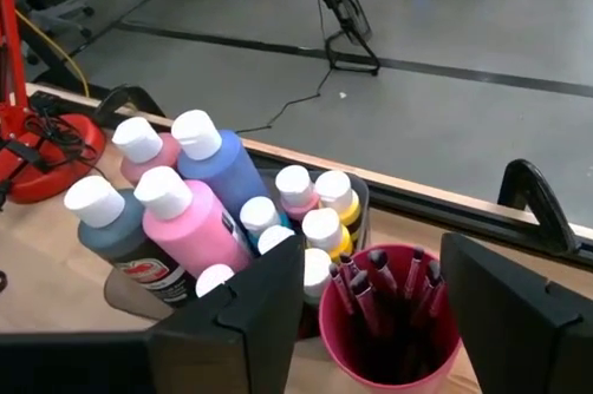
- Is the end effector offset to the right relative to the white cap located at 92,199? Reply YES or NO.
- YES
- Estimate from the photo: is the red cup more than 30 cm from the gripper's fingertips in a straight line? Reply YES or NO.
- NO
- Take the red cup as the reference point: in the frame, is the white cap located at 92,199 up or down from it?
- up
